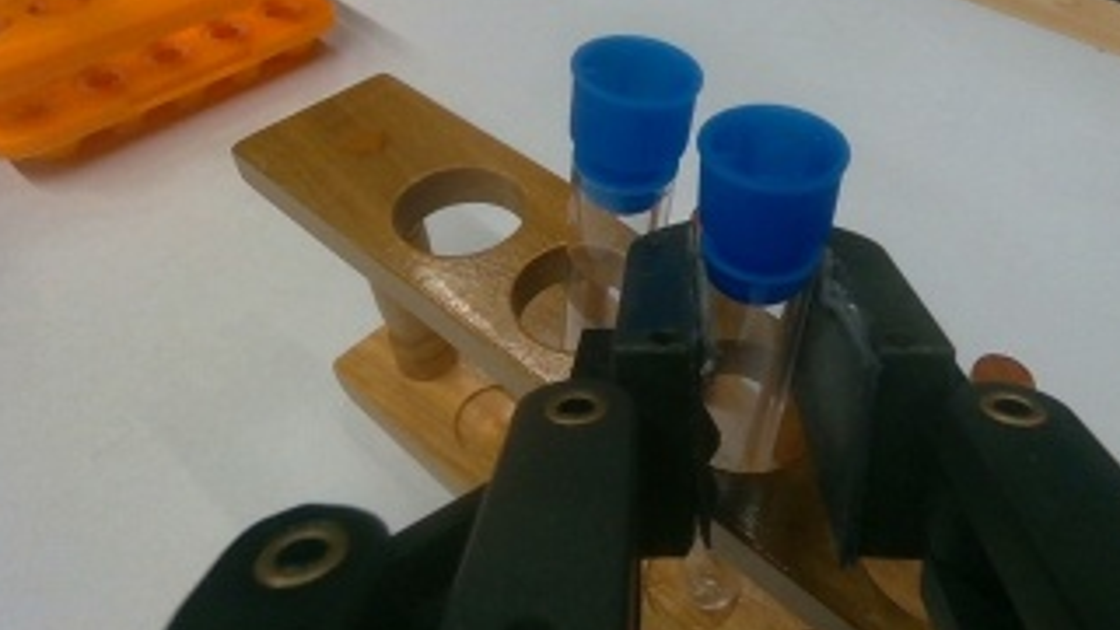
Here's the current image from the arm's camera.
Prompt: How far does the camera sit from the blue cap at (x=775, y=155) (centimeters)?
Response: Close to 7.3 cm.

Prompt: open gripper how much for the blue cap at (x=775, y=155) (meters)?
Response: My estimate is 0.013 m.

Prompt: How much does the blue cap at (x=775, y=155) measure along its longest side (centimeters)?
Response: I'd guess 1.9 cm.

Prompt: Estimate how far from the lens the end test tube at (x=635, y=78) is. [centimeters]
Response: Depth: 8.0 cm.

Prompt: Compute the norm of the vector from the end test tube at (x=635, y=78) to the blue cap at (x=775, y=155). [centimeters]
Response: Around 1.8 cm, point to point.

